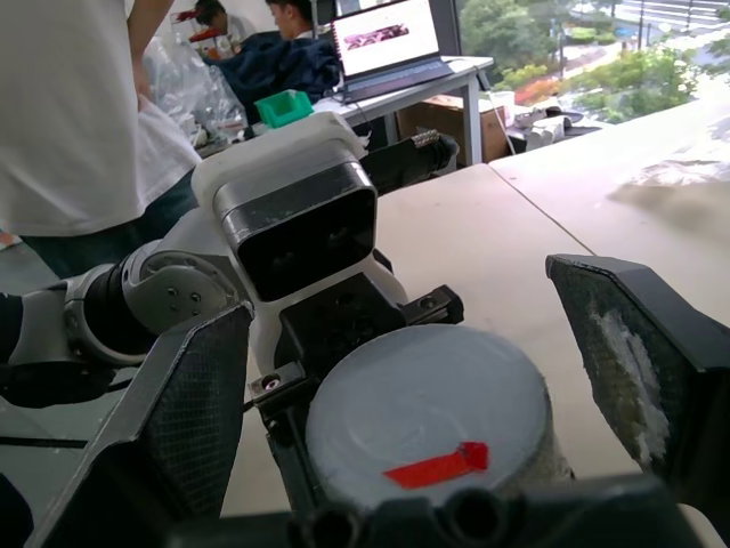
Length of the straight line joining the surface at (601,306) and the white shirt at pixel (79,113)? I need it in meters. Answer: Around 0.954 meters.
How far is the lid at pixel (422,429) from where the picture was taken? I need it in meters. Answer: 0.081 meters from the camera.
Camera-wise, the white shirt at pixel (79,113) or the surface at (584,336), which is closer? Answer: That's the surface at (584,336).
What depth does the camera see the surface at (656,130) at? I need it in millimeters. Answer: Close to 614 millimeters.
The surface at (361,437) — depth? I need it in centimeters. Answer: About 7.9 centimeters.
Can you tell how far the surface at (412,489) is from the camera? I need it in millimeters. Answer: Somewhere near 73 millimeters.
